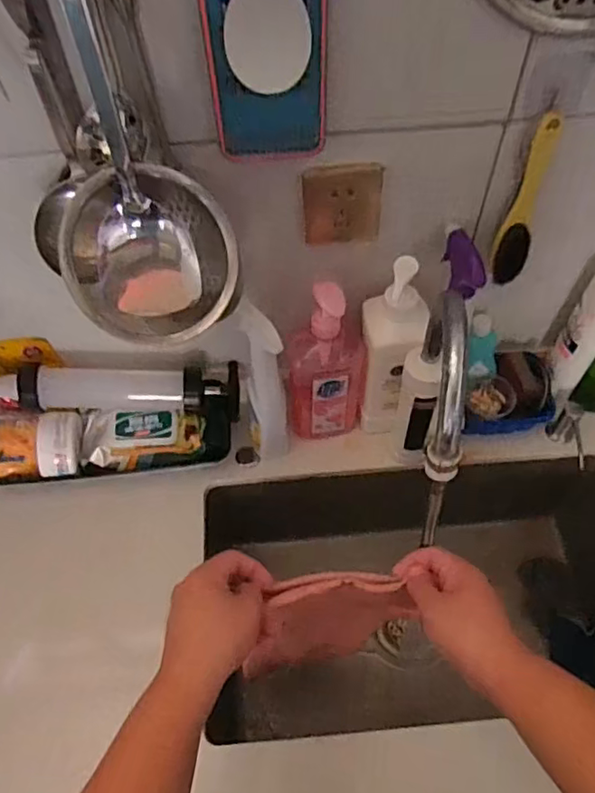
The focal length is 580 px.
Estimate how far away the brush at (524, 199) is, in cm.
63.8
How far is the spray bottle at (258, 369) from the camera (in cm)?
77.6
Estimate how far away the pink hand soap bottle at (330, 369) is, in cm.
76.9
